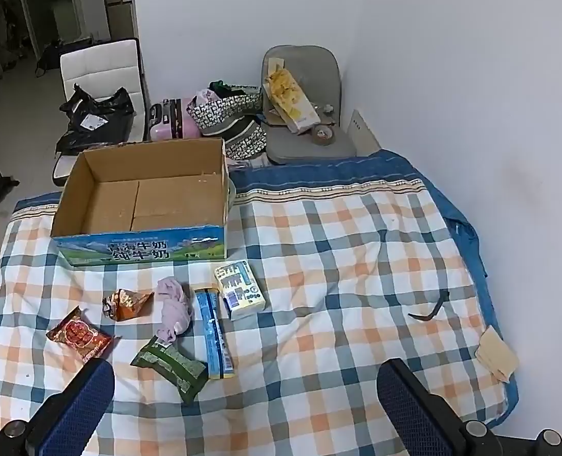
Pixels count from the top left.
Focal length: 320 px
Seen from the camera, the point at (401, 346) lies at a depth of 18.0 inches.
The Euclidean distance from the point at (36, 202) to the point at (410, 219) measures 30.9 inches.
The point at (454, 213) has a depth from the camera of 24.6 inches.
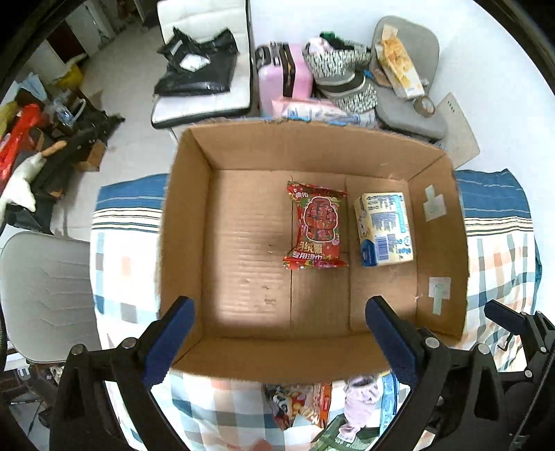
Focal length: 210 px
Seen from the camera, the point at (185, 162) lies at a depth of 8.1 inches.
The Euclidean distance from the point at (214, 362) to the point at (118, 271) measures 8.4 inches.
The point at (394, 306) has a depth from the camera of 10.5 inches.
